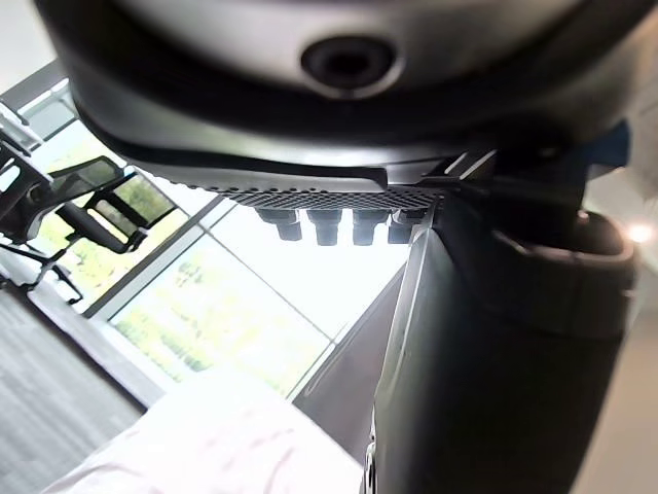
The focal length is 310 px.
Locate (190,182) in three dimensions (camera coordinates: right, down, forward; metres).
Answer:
(-0.035, -0.019, 0.070)

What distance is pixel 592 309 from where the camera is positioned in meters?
0.043

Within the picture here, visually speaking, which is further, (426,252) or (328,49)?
(426,252)

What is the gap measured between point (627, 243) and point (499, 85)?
0.028m

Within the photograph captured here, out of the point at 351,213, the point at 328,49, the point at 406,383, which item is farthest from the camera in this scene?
the point at 351,213

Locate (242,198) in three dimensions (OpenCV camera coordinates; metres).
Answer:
(-0.030, -0.019, 0.090)

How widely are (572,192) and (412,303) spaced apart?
0.034 m

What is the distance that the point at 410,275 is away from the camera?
8.6 cm

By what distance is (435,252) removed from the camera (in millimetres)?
60

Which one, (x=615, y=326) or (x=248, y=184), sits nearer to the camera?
(x=615, y=326)

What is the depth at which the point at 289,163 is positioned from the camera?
6.0 centimetres

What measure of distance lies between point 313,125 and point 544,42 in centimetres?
3.2

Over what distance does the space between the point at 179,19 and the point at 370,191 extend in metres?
0.048

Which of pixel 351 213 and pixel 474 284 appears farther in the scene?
pixel 351 213

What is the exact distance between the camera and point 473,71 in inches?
1.64

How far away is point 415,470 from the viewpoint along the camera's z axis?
0.060 meters

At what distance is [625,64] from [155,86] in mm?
61

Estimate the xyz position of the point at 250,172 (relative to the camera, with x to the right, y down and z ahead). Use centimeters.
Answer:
(-1.9, -1.9, 6.2)

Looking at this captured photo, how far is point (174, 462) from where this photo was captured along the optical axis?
1.678ft

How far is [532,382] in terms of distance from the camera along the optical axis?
0.045 meters

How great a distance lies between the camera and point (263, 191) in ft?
0.264

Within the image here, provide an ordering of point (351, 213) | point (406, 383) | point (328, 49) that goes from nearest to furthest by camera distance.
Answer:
1. point (328, 49)
2. point (406, 383)
3. point (351, 213)

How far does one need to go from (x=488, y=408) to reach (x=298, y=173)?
0.179 ft
